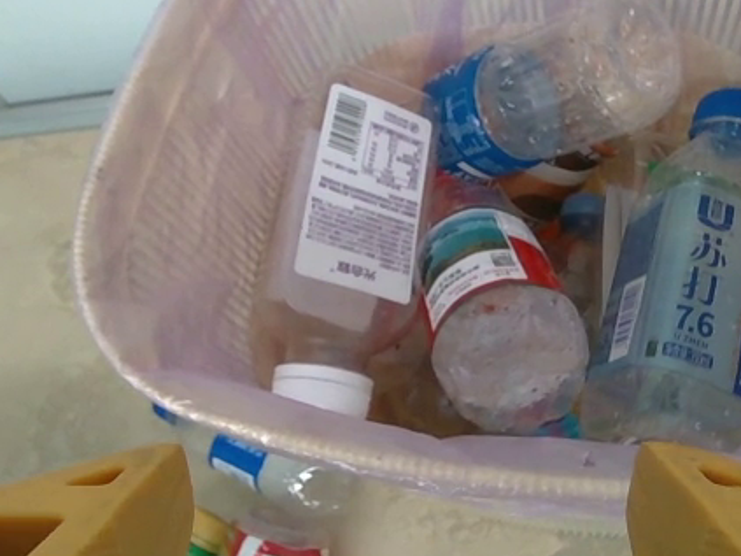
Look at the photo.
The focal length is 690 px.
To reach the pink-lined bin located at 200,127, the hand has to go left.
